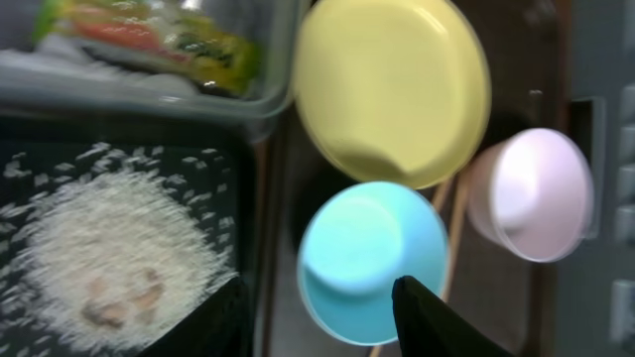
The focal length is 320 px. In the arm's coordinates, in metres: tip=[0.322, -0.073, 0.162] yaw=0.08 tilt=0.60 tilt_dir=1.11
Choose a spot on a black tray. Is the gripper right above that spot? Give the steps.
Black tray: pixel (56, 137)
Going straight down, the gripper lands at: (248, 231)
Gap right in the picture ≈ -0.125 m
Gap up in the picture ≈ 0.065 m
Picture right, in the arm's axes = (cos(yaw), sin(yaw)) = (cos(0.08), sin(0.08)) = (0.997, 0.080)
Picture up, in the arm's axes = (-sin(yaw), cos(yaw)) = (-0.080, 0.997)
Move = gap right × picture right + gap up × picture up = -0.125 × (0.997, 0.080) + 0.065 × (-0.080, 0.997) = (-0.130, 0.055) m
Goal = tip + move = (0.322, -0.073) + (-0.130, 0.055) = (0.192, -0.018) m
Distance to move = √((-0.130)² + 0.055²) = 0.141 m
Lined up (within 0.02 m)? 0.141 ≥ 0.02, so no
